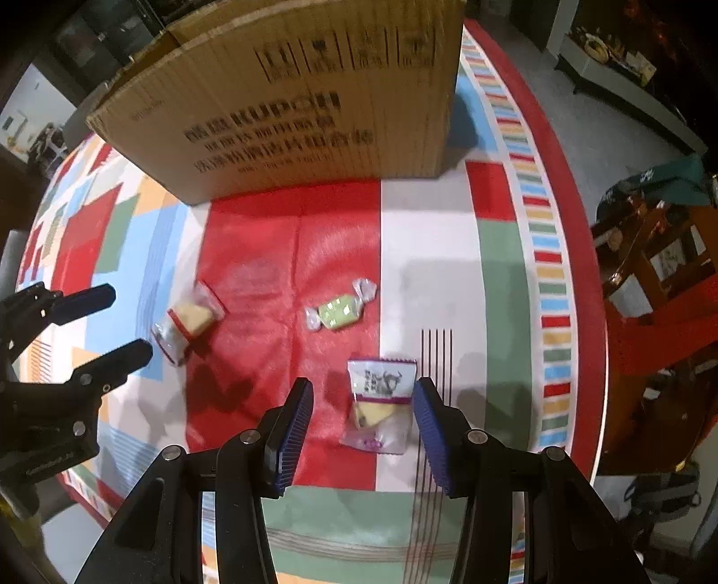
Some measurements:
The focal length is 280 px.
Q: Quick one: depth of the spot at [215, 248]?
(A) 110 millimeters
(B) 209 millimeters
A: B
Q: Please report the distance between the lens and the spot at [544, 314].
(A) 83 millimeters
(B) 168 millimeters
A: B
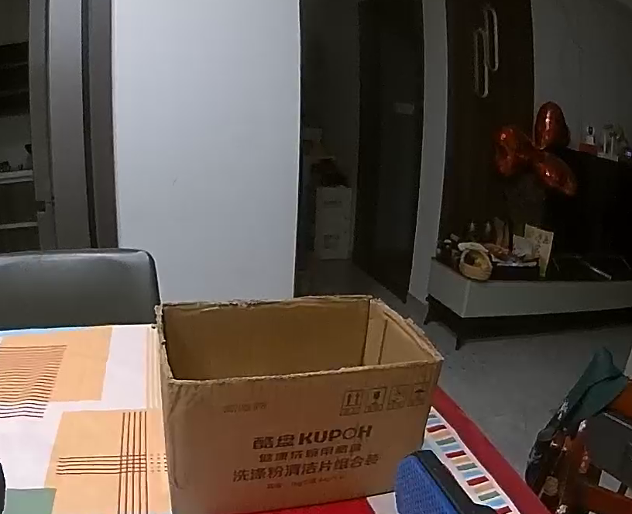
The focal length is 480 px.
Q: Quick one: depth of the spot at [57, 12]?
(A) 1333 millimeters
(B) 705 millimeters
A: A
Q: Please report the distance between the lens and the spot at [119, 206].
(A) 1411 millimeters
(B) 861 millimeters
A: A
